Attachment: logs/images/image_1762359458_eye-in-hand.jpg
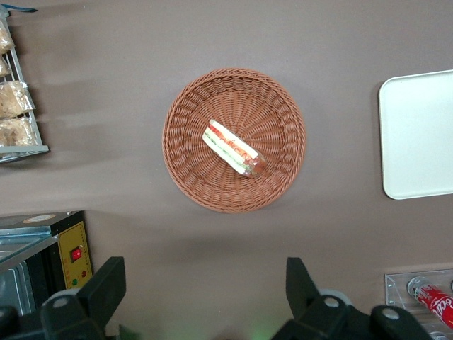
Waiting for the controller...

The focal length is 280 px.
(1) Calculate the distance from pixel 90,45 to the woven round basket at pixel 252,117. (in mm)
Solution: ~384mm
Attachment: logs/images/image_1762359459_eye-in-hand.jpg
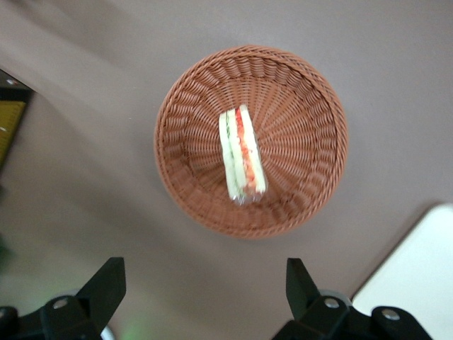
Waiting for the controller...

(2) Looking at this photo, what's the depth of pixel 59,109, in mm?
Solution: Its depth is about 483mm.
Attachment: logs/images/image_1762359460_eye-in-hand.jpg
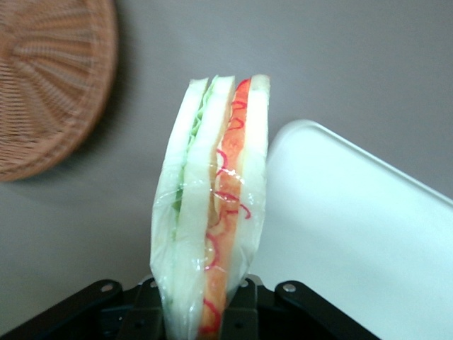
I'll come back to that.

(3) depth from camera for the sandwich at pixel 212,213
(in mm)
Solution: About 114mm from the camera.
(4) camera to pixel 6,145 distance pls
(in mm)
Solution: The camera is 322mm from pixel 6,145.
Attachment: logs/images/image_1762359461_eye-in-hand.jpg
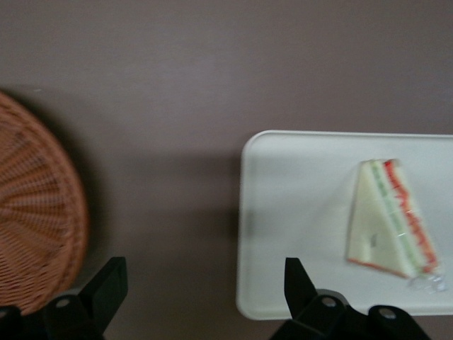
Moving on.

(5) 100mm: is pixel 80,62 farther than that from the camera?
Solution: yes
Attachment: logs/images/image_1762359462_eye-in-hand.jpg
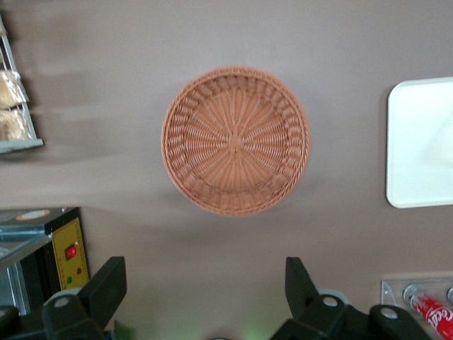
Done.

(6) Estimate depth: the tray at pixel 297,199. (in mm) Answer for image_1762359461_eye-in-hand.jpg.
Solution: I'd say 362mm.
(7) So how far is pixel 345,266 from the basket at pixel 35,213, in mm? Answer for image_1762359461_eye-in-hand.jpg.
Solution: It comes to 412mm.
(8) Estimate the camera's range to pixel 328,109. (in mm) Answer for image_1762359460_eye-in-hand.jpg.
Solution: The depth is 309mm.
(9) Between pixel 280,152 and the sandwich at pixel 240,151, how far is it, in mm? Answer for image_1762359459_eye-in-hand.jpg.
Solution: I get 94mm.
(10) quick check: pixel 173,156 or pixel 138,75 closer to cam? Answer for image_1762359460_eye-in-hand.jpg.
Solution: Pixel 173,156 is the nearer one.
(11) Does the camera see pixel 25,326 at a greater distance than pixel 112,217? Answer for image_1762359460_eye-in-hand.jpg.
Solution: no
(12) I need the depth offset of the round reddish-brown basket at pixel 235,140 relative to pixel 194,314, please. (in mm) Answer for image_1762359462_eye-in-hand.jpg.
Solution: Roughly -93mm.
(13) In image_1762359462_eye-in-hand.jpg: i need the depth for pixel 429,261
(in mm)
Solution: It's about 624mm away.
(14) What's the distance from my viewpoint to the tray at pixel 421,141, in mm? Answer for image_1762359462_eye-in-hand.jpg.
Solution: 576mm.
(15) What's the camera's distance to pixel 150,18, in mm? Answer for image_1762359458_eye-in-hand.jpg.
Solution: I'd say 582mm.
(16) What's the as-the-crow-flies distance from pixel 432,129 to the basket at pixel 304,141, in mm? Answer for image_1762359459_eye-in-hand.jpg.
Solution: Estimated: 203mm.
